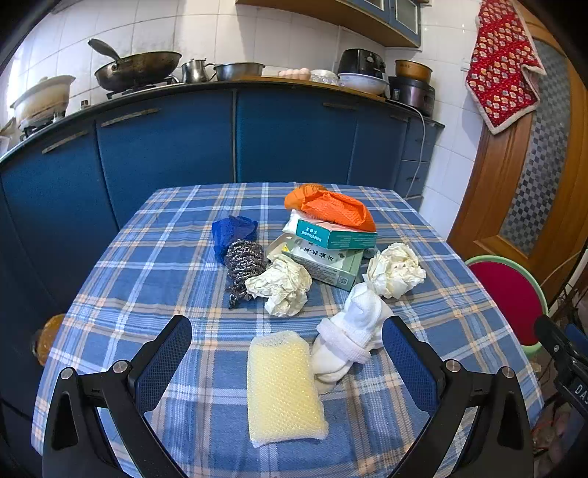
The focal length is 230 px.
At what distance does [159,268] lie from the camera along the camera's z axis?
0.251 m

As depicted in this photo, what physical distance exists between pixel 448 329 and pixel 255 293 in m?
0.209

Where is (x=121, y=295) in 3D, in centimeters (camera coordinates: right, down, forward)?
(-19.6, 5.2, 20.9)

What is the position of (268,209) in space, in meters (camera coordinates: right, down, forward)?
(-0.036, -0.072, 0.383)

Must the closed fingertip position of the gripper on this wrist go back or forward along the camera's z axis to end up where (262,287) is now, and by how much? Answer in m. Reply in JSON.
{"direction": "forward", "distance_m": 0.065}

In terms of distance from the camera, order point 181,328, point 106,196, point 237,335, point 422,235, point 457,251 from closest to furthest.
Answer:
point 181,328, point 237,335, point 422,235, point 106,196, point 457,251

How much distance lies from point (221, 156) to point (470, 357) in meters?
0.682

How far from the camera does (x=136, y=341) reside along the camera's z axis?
16.8cm

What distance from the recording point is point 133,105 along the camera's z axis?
369mm

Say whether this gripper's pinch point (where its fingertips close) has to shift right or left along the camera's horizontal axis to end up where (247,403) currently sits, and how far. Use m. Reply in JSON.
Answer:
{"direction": "left", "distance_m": 0.031}

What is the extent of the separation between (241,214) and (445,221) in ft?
4.643

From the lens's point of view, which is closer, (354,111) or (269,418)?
(269,418)

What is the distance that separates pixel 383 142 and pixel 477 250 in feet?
2.844

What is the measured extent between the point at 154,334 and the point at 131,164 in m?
0.496

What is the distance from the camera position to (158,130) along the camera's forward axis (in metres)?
0.445

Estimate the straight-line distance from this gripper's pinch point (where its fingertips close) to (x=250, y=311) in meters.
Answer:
0.094

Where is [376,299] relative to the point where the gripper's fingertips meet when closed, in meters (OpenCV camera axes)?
(0.062, -0.001, 0.020)

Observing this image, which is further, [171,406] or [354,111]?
[354,111]

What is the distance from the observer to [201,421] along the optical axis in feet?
0.406

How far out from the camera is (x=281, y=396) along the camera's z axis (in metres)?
0.126

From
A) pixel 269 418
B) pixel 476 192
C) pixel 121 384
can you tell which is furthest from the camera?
pixel 476 192

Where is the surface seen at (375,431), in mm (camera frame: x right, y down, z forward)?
(65, 135, 121)

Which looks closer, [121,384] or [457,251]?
[121,384]

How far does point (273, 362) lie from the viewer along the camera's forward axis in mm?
147

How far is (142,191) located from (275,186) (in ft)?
1.222

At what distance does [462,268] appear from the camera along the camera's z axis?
10.82 inches

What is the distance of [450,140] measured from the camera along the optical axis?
1004mm
